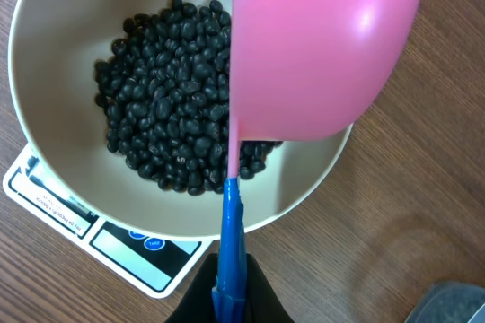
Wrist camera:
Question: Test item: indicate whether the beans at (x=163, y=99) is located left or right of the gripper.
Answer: Easy: left.

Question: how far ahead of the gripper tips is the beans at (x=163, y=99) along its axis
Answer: Something like 10.3 centimeters.

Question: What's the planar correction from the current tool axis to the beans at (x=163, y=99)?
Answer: In the gripper's own frame, pointing the fingers straight at the beans at (x=163, y=99) calls for a shift of 4.2 centimeters to the left and 3.2 centimeters up.

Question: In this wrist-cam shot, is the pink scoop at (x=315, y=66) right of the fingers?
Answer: yep

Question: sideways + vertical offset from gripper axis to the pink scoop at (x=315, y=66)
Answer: You'd move 2.2 centimeters to the right and 6.2 centimeters up.

